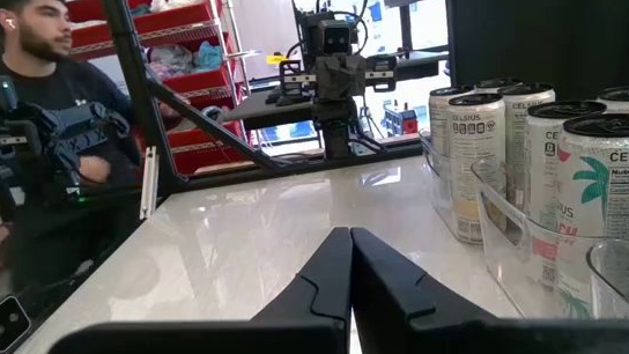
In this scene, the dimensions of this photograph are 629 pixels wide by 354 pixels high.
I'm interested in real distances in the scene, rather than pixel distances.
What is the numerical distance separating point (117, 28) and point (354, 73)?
1.472 ft

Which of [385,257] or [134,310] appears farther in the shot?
[134,310]

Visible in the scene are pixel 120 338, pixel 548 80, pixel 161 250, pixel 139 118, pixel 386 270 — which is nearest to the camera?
pixel 120 338

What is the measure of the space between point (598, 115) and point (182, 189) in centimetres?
72.4

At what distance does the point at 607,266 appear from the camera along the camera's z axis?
25.0cm

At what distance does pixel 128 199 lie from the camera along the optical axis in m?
0.812

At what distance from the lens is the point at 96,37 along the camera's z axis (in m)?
2.365

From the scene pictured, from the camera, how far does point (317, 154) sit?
0.817 metres

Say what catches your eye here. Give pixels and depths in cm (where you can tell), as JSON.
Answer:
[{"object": "person", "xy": [43, 82]}, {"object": "cans", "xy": [619, 190], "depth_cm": 23.2}]

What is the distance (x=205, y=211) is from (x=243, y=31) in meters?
2.711

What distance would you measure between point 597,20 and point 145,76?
1.016m

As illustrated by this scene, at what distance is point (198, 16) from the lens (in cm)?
250.5

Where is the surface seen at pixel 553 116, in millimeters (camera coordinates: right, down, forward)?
(185, -47, 287)

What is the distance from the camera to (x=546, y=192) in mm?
296

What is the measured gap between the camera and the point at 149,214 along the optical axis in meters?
0.685

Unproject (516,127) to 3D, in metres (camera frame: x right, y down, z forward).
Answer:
(0.207, -0.050, 0.381)

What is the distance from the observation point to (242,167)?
32.96 inches

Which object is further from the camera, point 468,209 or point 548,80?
point 548,80
